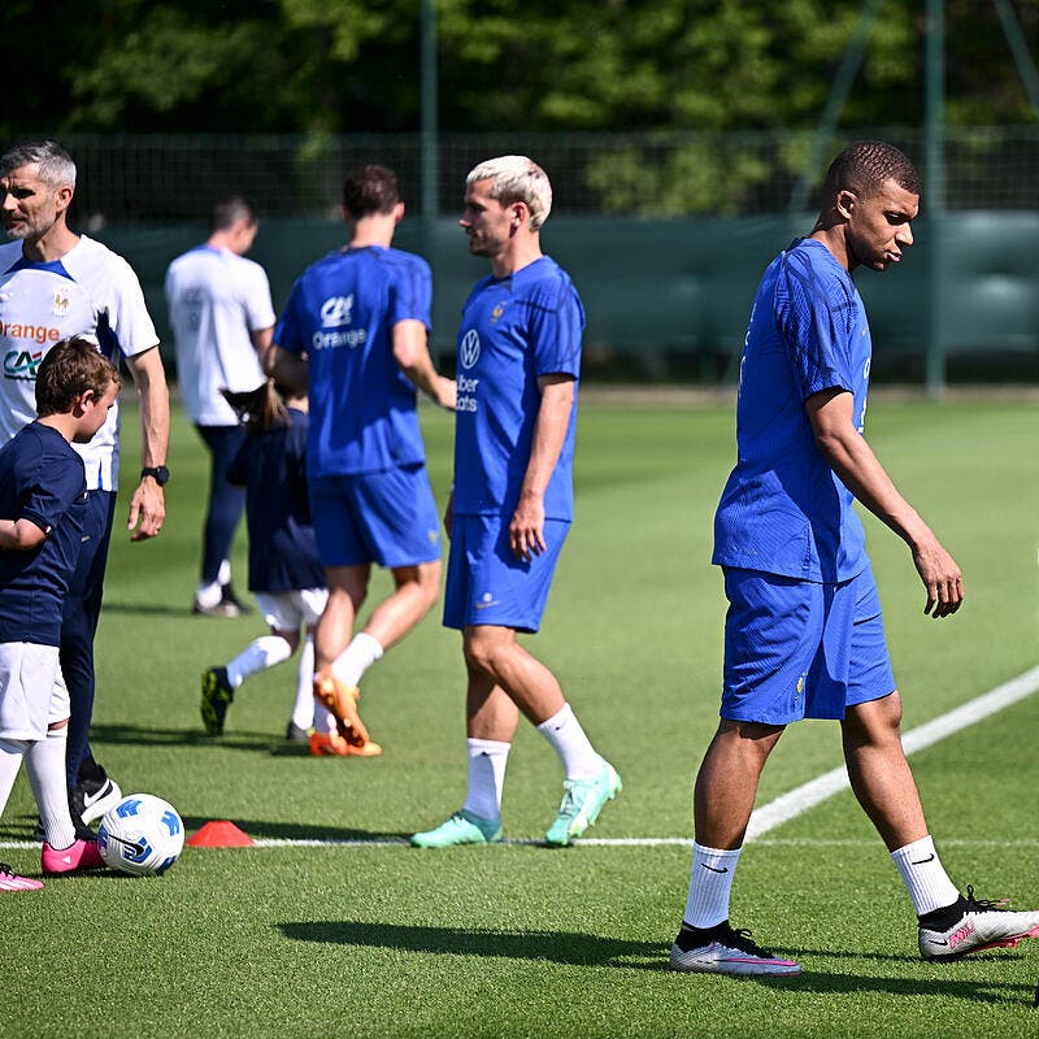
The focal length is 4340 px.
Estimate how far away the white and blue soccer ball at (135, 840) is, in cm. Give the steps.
Endpoints: (97, 835), (184, 836)
Real span ≈ 26.2 cm
Apparent span = √((184 - 97)² + (836 - 835)²) = 87 px
Distance from the camera = focal length × real span / apparent span = 4340 × 26.2 / 87 = 1307.0 cm
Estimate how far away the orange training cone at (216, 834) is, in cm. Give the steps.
Endpoints: (186, 841), (254, 841)
Real span ≈ 22.0 cm
Apparent span = 254 - 186 = 68 px
Distance from the camera = focal length × real span / apparent span = 4340 × 22.0 / 68 = 1404.1 cm
